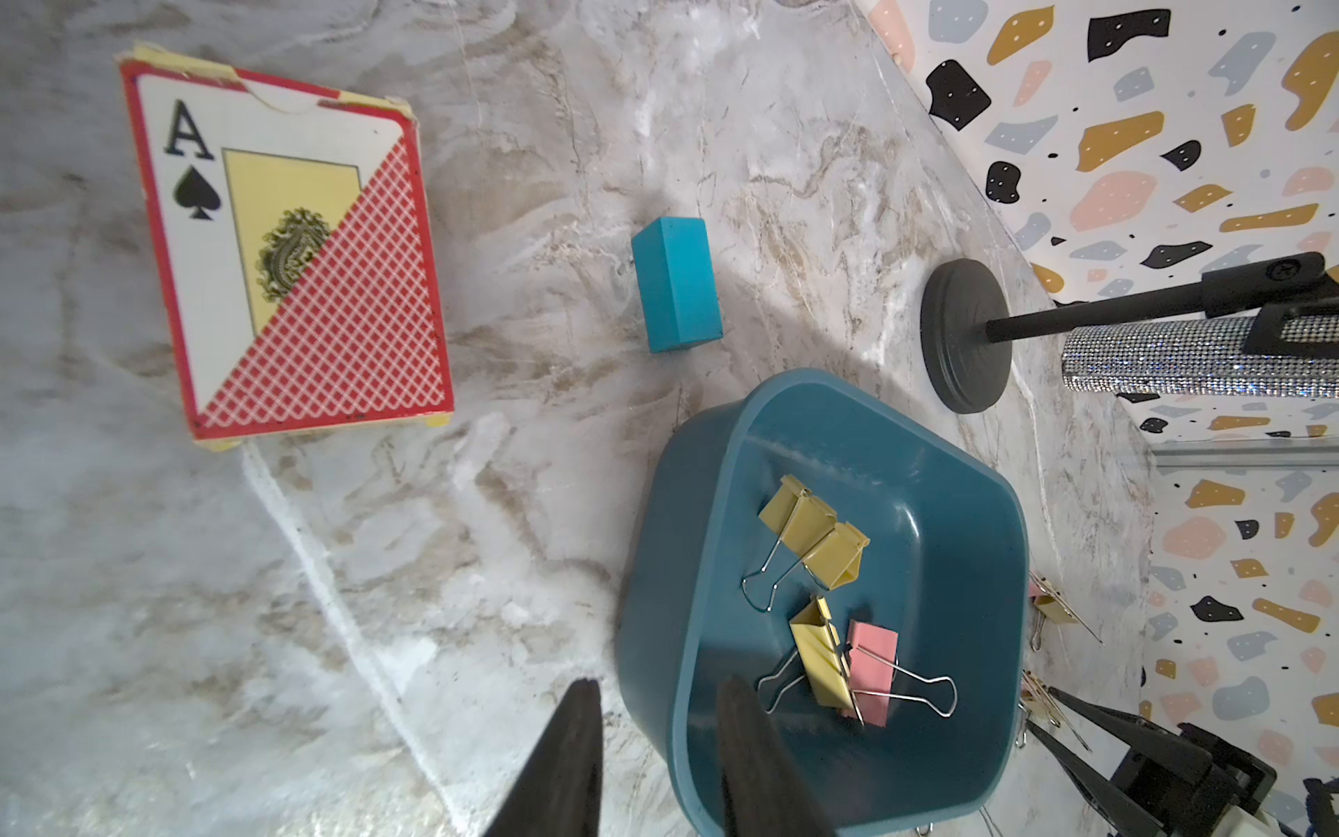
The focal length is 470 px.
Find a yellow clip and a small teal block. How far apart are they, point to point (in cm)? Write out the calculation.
Yellow clip: at (1047, 605), depth ≈ 43.0 cm
Small teal block: at (677, 283), depth ≈ 19.9 cm
Difference across the image ≈ 40.4 cm
Depth difference = 43.0 - 19.9 = 23.1 cm
Distance = √(difference across the image² + depth difference²) = √(40.4² + 23.1²) = 46.5 cm
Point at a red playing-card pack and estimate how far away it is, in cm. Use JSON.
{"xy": [290, 246], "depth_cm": 13.3}
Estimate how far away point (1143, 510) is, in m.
0.641
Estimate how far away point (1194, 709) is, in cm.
60.1
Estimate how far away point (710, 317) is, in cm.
20.7
